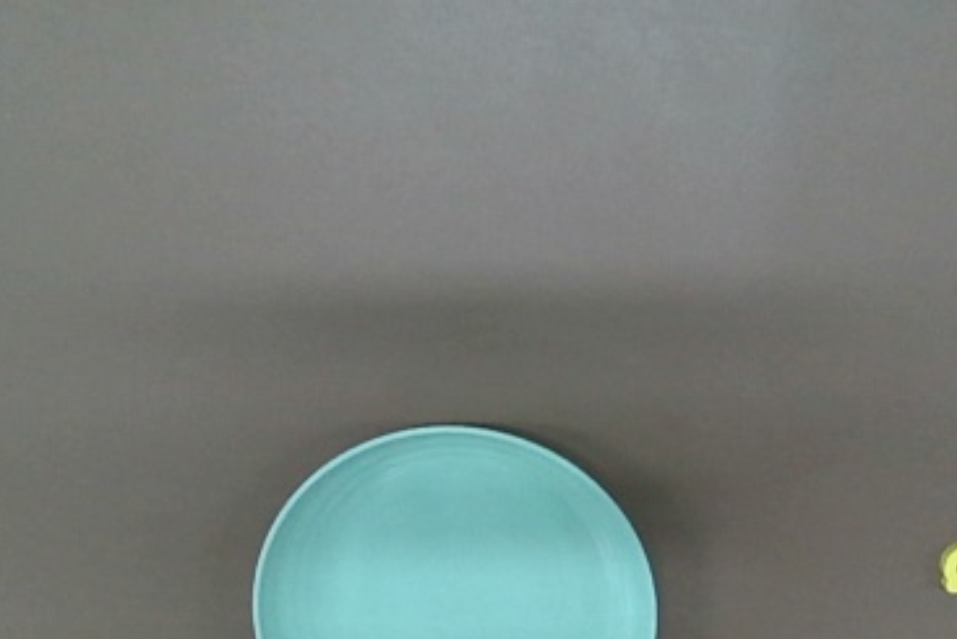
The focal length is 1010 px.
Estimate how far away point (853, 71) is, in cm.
45.2
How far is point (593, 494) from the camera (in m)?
0.481
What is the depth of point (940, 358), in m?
0.484
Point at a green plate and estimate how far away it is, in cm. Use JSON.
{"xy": [455, 590], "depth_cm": 51.3}
